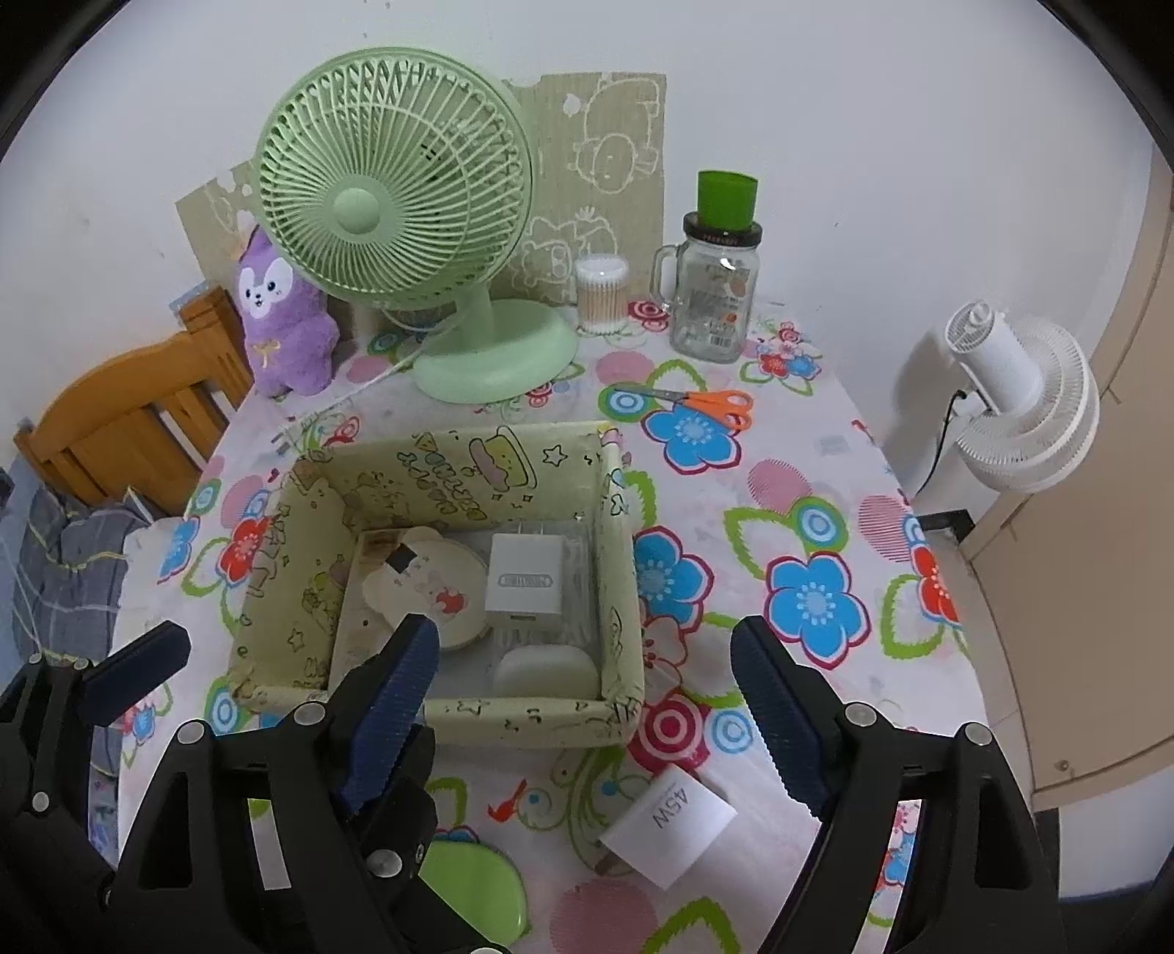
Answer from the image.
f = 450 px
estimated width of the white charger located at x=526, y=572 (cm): 3.8
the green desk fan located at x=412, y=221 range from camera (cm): 22.8
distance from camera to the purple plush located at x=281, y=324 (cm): 38.1
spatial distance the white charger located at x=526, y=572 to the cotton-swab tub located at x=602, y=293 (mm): 324
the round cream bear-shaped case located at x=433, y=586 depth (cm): 26.2
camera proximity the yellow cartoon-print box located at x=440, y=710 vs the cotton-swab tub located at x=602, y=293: yellow cartoon-print box
